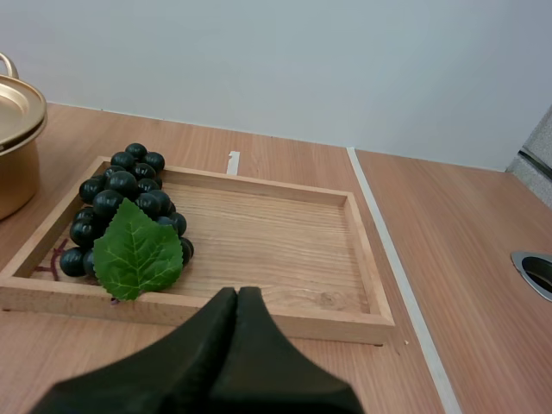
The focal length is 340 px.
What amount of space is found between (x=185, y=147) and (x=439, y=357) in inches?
13.67

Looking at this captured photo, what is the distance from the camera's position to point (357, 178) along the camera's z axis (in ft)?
1.412

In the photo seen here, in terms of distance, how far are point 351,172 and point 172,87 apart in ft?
0.853

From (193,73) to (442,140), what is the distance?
14.32 inches

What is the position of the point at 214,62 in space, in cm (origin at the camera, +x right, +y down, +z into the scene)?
(-8.0, -18.6, 41.8)

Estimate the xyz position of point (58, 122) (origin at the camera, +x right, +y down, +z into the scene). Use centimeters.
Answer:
(-27.3, -10.9, 41.0)

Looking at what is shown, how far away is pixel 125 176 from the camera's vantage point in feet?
0.780

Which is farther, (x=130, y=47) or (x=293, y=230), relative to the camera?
(x=130, y=47)

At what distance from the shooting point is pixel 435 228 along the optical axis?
0.374 metres

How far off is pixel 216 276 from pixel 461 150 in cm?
43.1

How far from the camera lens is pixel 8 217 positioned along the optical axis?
27.7cm

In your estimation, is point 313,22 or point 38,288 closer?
point 38,288

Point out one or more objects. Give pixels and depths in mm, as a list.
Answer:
- wooden tray [285, 250]: 294 mm
- green leaf [139, 250]: 210 mm
- round metal grommet [539, 272]: 345 mm

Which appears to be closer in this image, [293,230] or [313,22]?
[293,230]

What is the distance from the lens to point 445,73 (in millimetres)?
431

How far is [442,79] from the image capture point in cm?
43.6

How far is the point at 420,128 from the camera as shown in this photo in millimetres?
479

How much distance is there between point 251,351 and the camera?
0.230 feet
